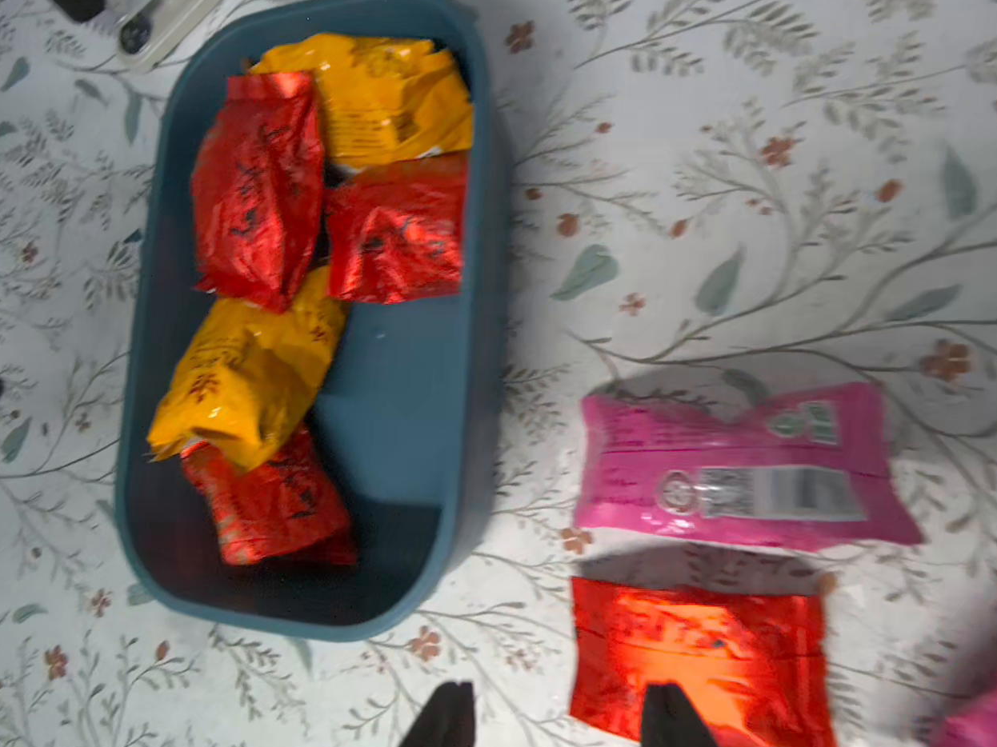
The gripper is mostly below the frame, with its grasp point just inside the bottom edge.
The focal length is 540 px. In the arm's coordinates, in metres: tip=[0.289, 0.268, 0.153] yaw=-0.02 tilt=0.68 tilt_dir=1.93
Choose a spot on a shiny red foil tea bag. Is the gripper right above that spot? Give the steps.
Shiny red foil tea bag: at (727, 645)
Going straight down, the gripper lands at: (654, 595)
Gap right in the image ≈ 0.026 m
Gap up in the image ≈ -0.014 m
Image right, in the arm's axes = (cos(yaw), sin(yaw)) = (cos(-0.02), sin(-0.02)) = (1.000, -0.020)
Image up, in the arm's axes = (-sin(yaw), cos(yaw)) = (0.020, 1.000)
Move = gap right · image right + gap up · image up = 0.026 · (1.000, -0.020) + (-0.014) · (0.020, 1.000) = (0.026, -0.015) m
Goal = tip + move = (0.289, 0.268) + (0.026, -0.015) = (0.315, 0.253) m
Distance to move = √(0.026² + (-0.015)²) = 0.030 m
Lined up (within 0.02 m)? 0.030 ≥ 0.02, so no
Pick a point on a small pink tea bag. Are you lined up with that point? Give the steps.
Small pink tea bag: at (781, 478)
Going straight down, the gripper lands at: (654, 595)
Gap right in the image ≈ 0.045 m
Gap up in the image ≈ 0.041 m
Image right, in the arm's axes = (cos(yaw), sin(yaw)) = (cos(-0.02), sin(-0.02)) = (1.000, -0.020)
Image up, in the arm's axes = (-sin(yaw), cos(yaw)) = (0.020, 1.000)
Move = gap right · image right + gap up · image up = 0.045 · (1.000, -0.020) + 0.041 · (0.020, 1.000) = (0.046, 0.040) m
Goal = tip + move = (0.289, 0.268) + (0.046, 0.040) = (0.335, 0.308) m
Distance to move = √(0.046² + 0.040²) = 0.061 m
Lined up (within 0.02 m)? 0.061 ≥ 0.02, so no
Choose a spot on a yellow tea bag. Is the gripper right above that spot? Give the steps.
Yellow tea bag: at (253, 365)
Going straight down, the gripper lands at: (654, 595)
Gap right in the image ≈ -0.168 m
Gap up in the image ≈ 0.087 m
Image right, in the arm's axes = (cos(yaw), sin(yaw)) = (cos(-0.02), sin(-0.02)) = (1.000, -0.020)
Image up, in the arm's axes = (-sin(yaw), cos(yaw)) = (0.020, 1.000)
Move = gap right · image right + gap up · image up = -0.168 · (1.000, -0.020) + 0.087 · (0.020, 1.000) = (-0.166, 0.090) m
Goal = tip + move = (0.289, 0.268) + (-0.166, 0.090) = (0.123, 0.358) m
Distance to move = √((-0.166)² + 0.090²) = 0.189 m
Lined up (within 0.02 m)? 0.189 ≥ 0.02, so no
